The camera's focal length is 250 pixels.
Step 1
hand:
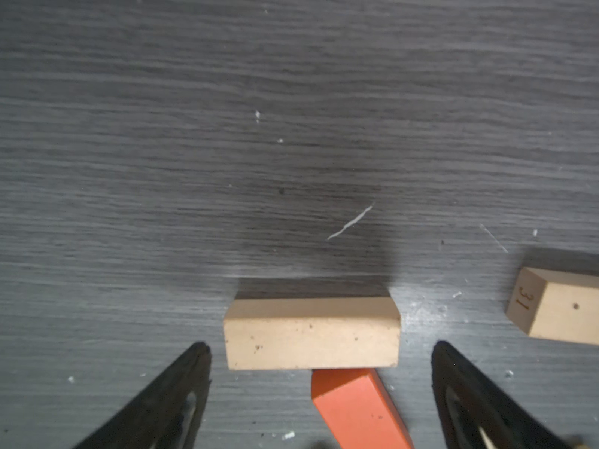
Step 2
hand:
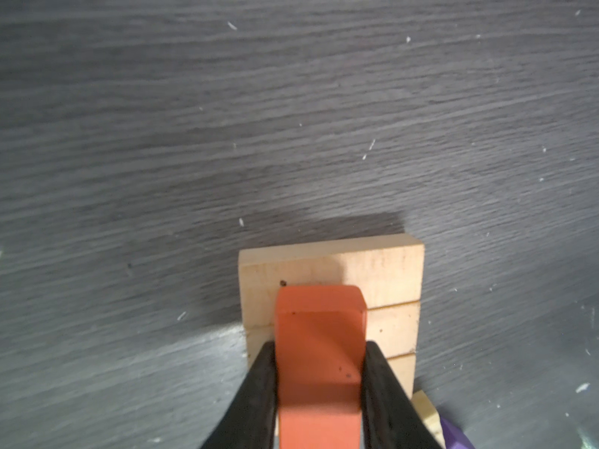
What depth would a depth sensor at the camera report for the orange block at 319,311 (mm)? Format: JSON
{"estimate_mm": 76}

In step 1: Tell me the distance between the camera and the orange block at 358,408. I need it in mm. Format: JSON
{"estimate_mm": 117}

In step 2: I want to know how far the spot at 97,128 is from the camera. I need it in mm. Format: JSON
{"estimate_mm": 85}

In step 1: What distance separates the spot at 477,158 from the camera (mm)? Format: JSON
{"estimate_mm": 101}

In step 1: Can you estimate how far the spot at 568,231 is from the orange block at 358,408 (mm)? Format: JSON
{"estimate_mm": 122}

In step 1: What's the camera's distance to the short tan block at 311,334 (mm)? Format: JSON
{"estimate_mm": 109}

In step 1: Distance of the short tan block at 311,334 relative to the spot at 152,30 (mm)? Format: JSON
{"estimate_mm": 129}

